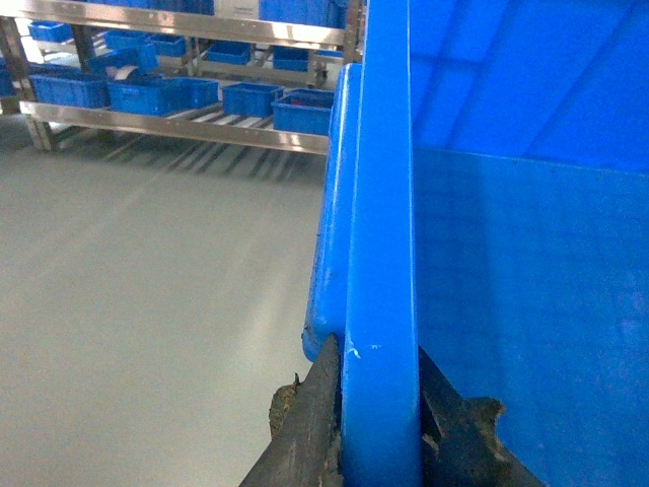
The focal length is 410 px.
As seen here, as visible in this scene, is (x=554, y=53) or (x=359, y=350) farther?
(x=554, y=53)

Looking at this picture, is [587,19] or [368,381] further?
[587,19]

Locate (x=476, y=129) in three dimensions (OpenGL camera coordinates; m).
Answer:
(0.102, 0.089, -0.297)

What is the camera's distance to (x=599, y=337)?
0.866 feet

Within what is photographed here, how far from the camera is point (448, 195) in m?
0.290

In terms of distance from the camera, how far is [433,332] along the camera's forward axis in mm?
258

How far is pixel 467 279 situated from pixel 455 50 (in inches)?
5.59

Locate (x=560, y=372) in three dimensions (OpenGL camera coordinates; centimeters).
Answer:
(13.7, -7.4, -24.9)

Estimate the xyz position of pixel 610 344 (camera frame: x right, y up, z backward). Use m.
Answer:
(0.177, -0.060, -0.263)

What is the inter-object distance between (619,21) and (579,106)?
0.201 ft

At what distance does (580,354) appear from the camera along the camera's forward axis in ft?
0.842

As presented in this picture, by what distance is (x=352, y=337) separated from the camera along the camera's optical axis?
0.082 metres

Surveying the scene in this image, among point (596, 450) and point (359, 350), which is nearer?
point (359, 350)

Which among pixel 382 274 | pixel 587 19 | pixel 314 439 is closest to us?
pixel 314 439

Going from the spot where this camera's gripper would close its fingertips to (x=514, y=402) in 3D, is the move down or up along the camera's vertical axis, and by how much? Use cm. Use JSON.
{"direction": "down", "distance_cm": 6.5}

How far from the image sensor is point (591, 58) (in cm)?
23.6

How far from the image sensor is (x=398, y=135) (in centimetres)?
10.9

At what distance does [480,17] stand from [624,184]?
180 mm

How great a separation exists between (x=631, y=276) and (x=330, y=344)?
29.3 centimetres

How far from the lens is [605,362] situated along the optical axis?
25.6 cm

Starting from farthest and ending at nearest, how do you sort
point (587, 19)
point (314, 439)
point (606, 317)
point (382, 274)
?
point (606, 317), point (587, 19), point (382, 274), point (314, 439)

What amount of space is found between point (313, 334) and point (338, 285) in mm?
13

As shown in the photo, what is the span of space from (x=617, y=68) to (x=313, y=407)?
0.274 meters

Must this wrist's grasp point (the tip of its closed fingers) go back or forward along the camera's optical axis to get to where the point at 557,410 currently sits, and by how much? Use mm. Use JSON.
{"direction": "forward", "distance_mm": 137}

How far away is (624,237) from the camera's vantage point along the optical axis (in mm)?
300

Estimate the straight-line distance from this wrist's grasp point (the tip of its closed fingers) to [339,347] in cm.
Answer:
1.3

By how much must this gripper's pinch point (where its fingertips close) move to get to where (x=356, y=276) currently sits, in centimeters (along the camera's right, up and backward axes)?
(-0.4, 1.7, 1.0)
